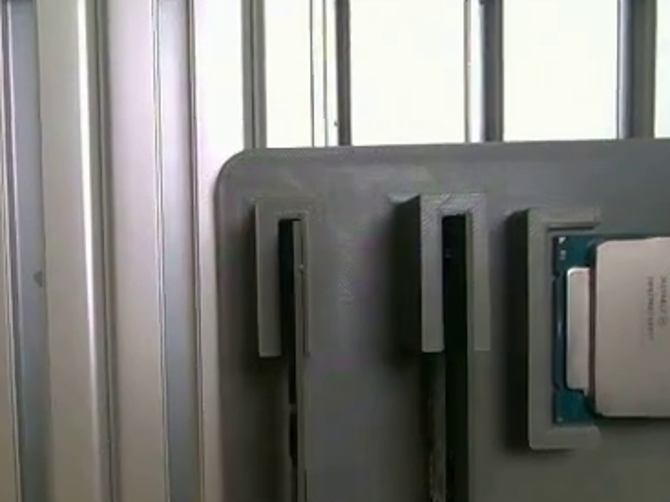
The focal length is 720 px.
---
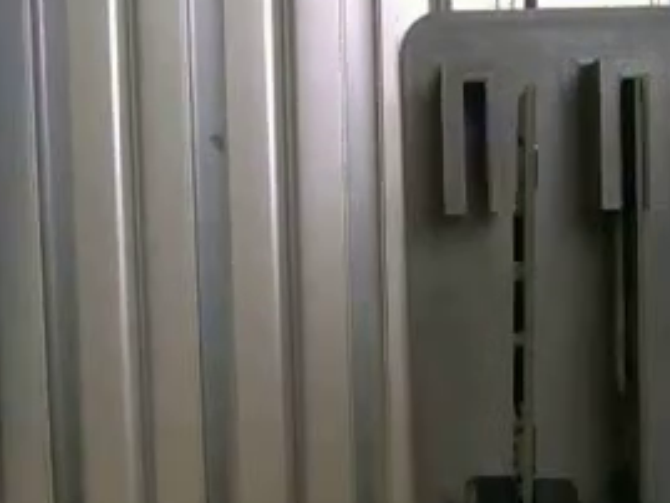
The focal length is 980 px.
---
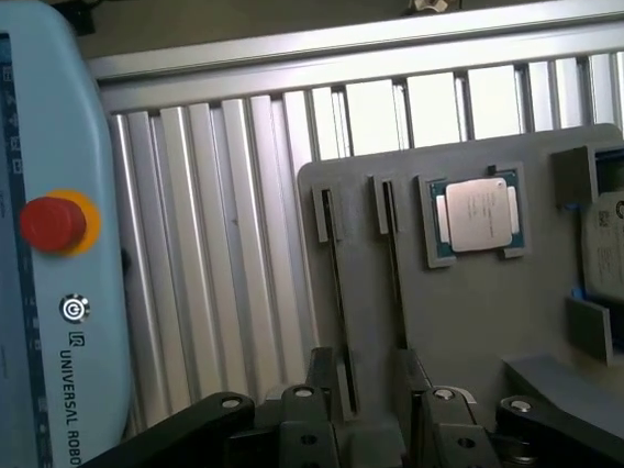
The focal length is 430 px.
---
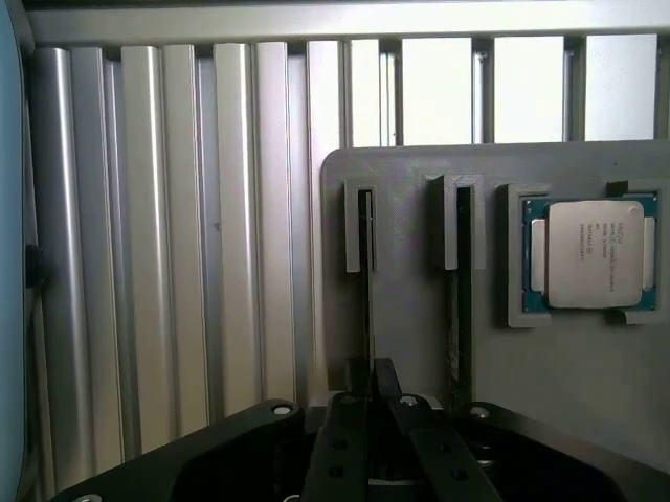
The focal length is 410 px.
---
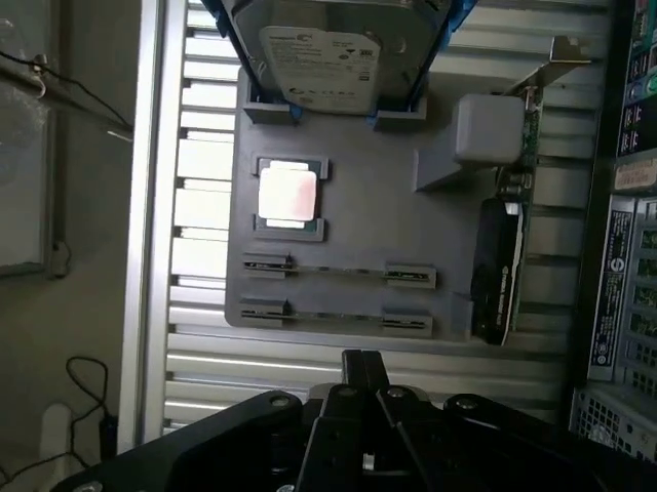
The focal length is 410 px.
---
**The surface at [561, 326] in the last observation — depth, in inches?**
12.8 inches

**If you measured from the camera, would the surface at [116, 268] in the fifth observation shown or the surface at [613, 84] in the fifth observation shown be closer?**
the surface at [613, 84] in the fifth observation shown

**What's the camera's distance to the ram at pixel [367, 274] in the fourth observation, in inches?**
6.3 inches

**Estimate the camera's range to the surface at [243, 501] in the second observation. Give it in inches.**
10.4 inches

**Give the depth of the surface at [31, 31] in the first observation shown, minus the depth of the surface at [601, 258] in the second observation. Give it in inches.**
-2.1 inches

